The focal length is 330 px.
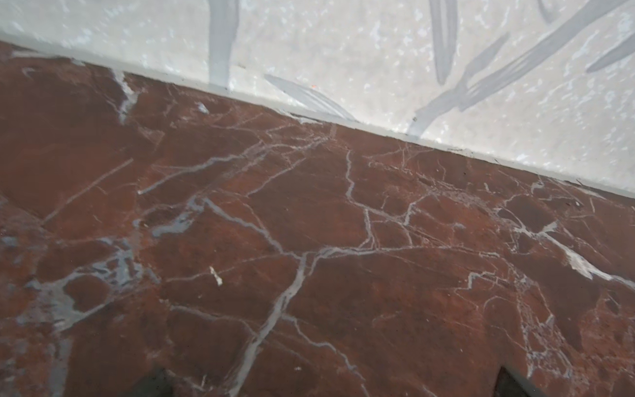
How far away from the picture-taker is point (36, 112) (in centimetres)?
22.8

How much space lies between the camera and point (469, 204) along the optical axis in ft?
0.886

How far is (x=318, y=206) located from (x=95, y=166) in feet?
0.469

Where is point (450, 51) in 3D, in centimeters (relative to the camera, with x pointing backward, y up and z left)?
(-29.1, 12.4, -12.1)

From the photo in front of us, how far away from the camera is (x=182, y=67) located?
1.027ft

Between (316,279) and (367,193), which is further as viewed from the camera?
(367,193)

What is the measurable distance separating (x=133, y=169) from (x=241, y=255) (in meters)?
0.090

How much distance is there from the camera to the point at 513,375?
84mm

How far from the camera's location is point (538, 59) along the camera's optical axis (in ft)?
0.955

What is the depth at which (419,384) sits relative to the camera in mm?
170

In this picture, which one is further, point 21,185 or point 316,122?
point 316,122

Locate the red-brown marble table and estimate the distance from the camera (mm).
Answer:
(322, 238), 215 mm

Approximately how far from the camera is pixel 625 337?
0.722 feet

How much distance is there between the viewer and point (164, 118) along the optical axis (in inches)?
9.88

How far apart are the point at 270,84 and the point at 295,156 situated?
0.328 ft

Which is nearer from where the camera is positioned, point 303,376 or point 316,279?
point 303,376

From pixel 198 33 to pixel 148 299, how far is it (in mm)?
222

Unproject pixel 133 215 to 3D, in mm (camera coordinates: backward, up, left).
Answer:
(-195, -10, 107)
